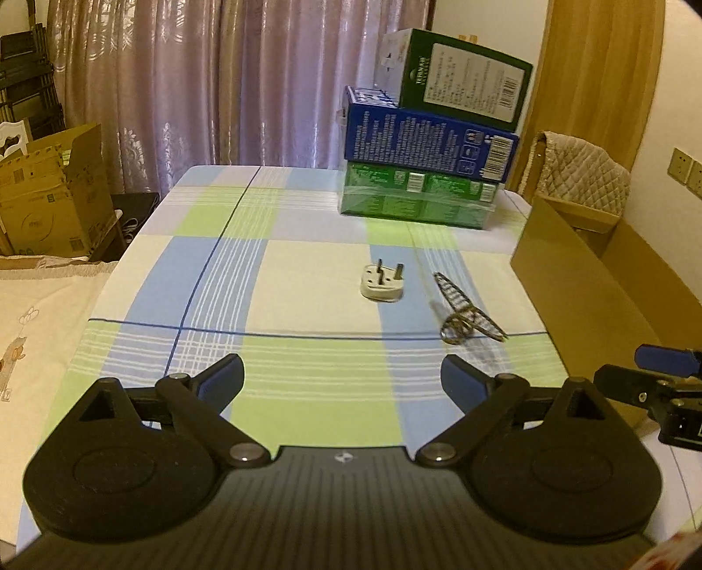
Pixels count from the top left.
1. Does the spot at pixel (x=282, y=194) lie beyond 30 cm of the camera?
Yes.
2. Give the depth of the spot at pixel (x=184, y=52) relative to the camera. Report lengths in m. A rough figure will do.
~1.04 m.
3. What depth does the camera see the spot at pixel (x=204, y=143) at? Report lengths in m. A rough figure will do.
~1.34 m.
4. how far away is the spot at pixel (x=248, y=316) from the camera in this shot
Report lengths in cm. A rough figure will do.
~35 cm.
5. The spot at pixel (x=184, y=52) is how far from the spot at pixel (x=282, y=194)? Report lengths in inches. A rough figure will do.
~44 in.
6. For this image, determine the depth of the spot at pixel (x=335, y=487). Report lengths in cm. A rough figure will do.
~5 cm.
